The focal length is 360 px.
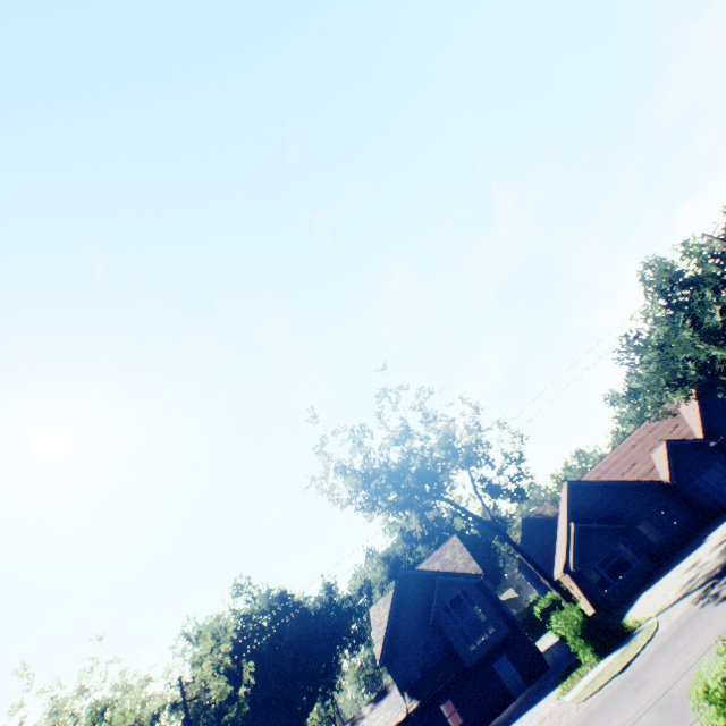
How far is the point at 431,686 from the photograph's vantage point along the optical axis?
2666 centimetres

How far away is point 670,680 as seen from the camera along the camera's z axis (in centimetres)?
1166

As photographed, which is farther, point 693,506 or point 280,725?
point 280,725

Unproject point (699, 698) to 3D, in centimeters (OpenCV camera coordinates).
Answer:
(533, 532, 576)

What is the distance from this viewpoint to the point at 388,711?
2819 centimetres

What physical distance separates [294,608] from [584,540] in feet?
150

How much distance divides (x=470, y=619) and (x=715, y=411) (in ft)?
96.7

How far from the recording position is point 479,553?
206 feet

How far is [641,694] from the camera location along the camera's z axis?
12328 mm

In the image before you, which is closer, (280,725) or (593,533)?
(593,533)

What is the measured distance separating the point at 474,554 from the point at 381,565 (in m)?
16.8

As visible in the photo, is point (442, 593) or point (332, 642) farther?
point (332, 642)

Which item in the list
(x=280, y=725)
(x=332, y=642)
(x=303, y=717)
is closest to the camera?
(x=280, y=725)

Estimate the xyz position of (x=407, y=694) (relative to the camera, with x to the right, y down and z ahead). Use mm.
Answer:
(3385, 25065, 27422)

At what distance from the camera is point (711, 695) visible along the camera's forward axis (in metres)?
5.48

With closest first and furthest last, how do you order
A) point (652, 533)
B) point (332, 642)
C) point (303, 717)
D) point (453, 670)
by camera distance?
point (453, 670) < point (652, 533) < point (303, 717) < point (332, 642)

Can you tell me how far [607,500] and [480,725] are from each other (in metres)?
18.9

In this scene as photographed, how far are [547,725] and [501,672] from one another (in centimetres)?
1214

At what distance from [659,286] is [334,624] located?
62527 millimetres

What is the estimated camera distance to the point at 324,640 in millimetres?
59188

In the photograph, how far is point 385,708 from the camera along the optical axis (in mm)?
29031

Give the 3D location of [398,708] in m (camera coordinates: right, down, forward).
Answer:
(2.71, 26.20, 27.53)

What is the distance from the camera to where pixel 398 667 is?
94.2 feet
